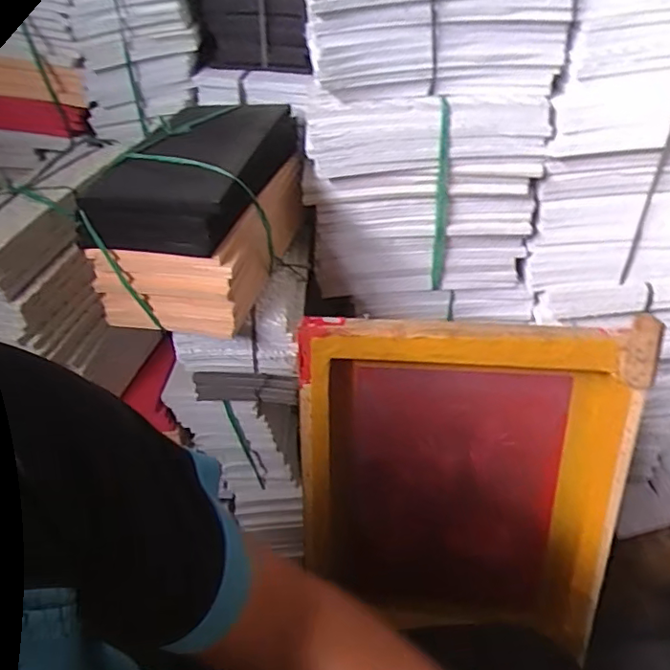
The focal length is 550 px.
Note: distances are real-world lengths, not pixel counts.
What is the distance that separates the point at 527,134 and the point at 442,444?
386 millimetres

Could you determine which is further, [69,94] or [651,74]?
[69,94]

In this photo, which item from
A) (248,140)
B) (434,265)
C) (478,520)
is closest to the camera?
(248,140)

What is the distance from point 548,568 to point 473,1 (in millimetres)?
658

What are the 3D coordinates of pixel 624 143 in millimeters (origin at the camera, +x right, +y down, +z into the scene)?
(345, -229, 659)

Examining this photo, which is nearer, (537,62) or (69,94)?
(537,62)

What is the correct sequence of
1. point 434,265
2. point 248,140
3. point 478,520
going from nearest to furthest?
1. point 248,140
2. point 478,520
3. point 434,265

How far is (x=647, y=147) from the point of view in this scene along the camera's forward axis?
65.8 centimetres

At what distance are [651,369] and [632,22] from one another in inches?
15.09

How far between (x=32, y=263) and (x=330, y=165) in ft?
1.163

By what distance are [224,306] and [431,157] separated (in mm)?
314

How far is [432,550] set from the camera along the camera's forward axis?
0.708 meters

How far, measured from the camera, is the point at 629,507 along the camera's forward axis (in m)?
1.001

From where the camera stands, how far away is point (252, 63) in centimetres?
75.4

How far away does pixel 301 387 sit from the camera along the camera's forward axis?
0.631 meters

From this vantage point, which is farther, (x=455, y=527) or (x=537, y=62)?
(x=455, y=527)

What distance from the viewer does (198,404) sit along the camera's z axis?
714 millimetres

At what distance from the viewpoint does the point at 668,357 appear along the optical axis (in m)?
0.821

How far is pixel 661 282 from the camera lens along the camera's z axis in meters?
0.752

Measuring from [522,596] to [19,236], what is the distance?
0.718 meters

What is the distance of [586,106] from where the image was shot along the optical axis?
648 mm

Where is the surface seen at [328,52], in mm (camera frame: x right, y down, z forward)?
(-7, -308, 602)

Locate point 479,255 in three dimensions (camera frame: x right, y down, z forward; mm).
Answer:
(198, -110, 761)
